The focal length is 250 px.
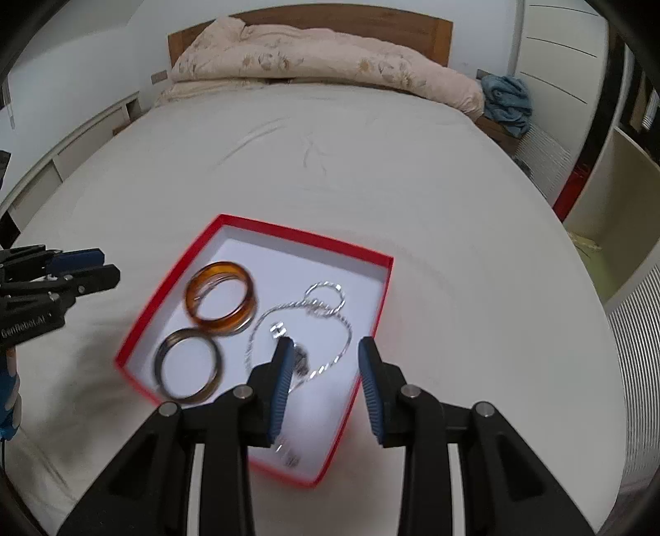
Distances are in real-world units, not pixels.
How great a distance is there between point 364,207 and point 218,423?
1.060 feet

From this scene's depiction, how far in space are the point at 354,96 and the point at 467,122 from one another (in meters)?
0.44

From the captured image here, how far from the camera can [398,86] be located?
2.785 ft

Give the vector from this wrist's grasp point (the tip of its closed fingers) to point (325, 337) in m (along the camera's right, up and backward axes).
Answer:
(-0.002, -0.016, -0.093)

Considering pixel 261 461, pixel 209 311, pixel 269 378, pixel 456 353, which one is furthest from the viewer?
pixel 209 311

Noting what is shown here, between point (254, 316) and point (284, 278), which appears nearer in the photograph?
point (254, 316)

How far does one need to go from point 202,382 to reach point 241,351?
47mm

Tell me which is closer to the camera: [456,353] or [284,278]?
[456,353]

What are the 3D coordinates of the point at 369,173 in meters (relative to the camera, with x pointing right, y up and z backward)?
(0.073, 0.175, -0.397)

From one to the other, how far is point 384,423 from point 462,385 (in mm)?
173

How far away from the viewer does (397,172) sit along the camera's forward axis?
404mm

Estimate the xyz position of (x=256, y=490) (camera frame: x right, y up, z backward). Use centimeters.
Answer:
(-5.5, -16.7, -14.2)

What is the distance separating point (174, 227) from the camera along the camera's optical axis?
1.038 feet

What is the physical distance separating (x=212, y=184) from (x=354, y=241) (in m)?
0.27

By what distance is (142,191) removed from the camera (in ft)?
1.27

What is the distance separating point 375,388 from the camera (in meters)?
0.09

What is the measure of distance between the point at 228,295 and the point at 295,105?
0.71 metres

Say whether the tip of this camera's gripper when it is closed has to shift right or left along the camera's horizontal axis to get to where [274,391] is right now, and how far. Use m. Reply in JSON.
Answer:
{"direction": "left", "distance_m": 0.020}

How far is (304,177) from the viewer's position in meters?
0.39

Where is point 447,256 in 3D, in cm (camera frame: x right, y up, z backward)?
(14.9, 2.6, -28.8)

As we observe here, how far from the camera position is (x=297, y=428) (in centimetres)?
17.4

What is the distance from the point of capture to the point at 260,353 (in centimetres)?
21.2

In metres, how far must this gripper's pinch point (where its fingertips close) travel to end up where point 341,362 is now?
0.09

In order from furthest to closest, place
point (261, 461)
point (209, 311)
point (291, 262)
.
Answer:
1. point (291, 262)
2. point (209, 311)
3. point (261, 461)

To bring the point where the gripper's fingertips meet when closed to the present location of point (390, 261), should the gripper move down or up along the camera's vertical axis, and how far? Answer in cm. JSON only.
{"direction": "up", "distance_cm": 5.3}

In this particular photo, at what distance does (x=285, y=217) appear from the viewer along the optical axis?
1.062 ft

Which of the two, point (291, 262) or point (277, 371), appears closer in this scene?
point (277, 371)
